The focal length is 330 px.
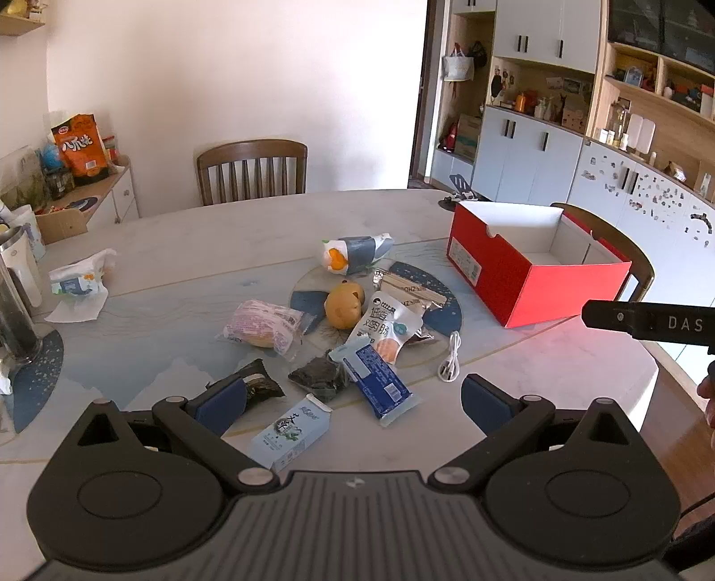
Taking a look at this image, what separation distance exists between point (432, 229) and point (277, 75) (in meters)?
0.94

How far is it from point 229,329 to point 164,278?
0.22m

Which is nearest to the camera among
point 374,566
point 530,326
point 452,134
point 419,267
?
point 374,566

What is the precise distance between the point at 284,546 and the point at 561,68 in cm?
267.3

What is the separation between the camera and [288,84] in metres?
1.11

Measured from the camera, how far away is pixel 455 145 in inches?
108.34

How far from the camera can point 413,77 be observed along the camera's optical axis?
1.26m

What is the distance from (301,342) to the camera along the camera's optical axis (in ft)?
1.26

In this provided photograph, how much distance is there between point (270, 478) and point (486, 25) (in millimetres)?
3570

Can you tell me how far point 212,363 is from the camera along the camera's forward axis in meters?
0.36

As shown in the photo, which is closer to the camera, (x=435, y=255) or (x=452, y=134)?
(x=435, y=255)

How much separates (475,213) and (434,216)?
19.7cm

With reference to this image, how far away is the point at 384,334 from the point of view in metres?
0.38

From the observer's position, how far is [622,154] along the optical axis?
1.36 meters

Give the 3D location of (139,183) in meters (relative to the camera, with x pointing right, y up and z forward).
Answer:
(-0.867, 0.466, 1.087)

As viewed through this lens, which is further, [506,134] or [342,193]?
[506,134]

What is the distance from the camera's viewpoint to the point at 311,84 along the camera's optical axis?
1143mm

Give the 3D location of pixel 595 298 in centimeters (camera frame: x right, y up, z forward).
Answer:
(40.2, 0.1, 45.4)

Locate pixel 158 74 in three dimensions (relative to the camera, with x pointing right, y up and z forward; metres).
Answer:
(-0.720, 0.825, 0.865)

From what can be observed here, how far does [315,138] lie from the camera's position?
1303 millimetres

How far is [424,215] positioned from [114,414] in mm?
729

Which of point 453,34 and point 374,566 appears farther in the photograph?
point 453,34

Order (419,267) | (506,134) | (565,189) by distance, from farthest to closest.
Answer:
(506,134) > (565,189) > (419,267)
